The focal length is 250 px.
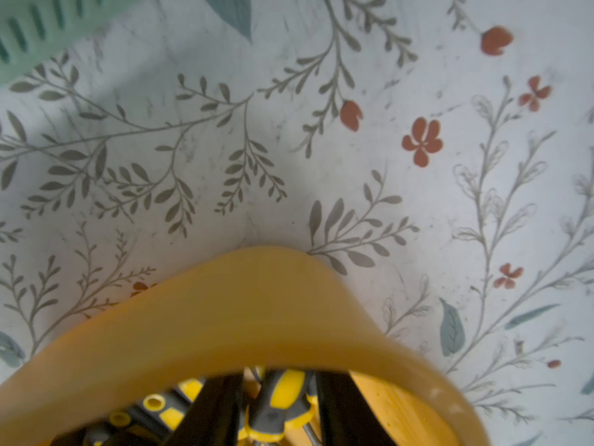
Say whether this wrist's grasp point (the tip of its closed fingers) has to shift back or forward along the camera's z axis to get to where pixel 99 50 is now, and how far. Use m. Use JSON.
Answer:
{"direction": "back", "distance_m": 0.017}

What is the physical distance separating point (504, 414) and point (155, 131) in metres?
0.23

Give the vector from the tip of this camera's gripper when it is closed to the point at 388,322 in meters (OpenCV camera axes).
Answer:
(0.050, -0.003, 0.031)

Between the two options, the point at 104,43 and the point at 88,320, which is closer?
the point at 104,43

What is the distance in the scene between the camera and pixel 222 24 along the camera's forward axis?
0.08 metres

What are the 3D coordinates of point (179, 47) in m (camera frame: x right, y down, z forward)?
(-0.040, -0.056, 0.082)

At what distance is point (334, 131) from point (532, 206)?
0.10 metres

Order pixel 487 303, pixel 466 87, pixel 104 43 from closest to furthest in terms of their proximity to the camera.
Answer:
pixel 104 43 < pixel 466 87 < pixel 487 303

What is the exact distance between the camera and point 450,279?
0.409 feet

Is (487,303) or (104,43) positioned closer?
(104,43)

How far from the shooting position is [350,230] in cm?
11.0

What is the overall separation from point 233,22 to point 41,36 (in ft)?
0.20

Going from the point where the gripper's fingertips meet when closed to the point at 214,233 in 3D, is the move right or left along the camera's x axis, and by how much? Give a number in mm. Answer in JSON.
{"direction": "left", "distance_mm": 29}

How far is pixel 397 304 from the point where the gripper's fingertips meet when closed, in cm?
6.2

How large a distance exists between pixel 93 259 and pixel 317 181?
0.10 meters

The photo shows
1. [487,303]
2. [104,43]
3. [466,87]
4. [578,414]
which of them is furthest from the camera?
[578,414]

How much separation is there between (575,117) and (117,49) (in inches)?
7.03

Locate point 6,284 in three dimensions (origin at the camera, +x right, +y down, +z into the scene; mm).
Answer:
(-120, 24, 96)

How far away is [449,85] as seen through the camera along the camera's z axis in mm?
98

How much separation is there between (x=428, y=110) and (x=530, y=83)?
0.138 ft

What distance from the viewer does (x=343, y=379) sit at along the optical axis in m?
0.08

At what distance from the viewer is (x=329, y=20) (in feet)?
0.28

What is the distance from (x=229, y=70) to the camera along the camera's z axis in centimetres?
8.6

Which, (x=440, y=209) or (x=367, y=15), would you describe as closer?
(x=367, y=15)

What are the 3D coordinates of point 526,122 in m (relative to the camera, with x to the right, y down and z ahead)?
(0.094, -0.039, 0.107)

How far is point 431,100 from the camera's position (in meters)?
0.10

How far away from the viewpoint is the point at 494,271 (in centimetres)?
12.7
